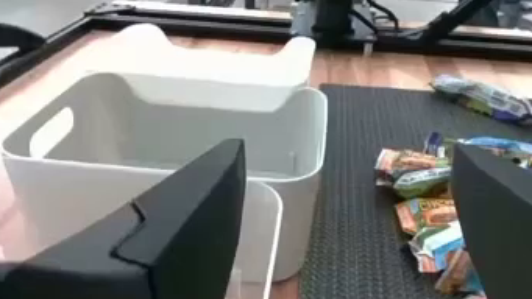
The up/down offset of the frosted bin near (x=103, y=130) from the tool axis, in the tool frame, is 13 centimeters down.
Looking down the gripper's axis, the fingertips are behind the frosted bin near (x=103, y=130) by 28 centimeters.
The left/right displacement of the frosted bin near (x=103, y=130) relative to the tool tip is 19 centimeters left.
